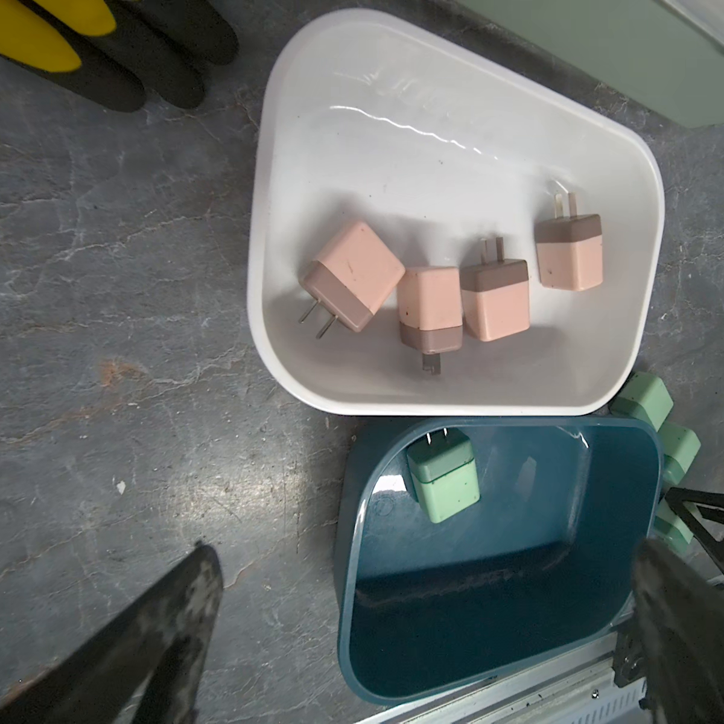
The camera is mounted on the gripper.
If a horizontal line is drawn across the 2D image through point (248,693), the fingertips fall above it.
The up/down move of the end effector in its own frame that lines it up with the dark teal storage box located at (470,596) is 0.208 m down.
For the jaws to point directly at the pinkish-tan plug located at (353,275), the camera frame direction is up.
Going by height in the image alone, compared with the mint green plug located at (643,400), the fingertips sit lower.
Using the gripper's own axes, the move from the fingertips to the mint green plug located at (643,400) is 0.192 m right, 0.103 m down and 0.229 m forward.
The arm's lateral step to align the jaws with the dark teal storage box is 0.039 m right.
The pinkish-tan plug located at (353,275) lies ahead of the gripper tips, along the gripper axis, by 0.151 m.
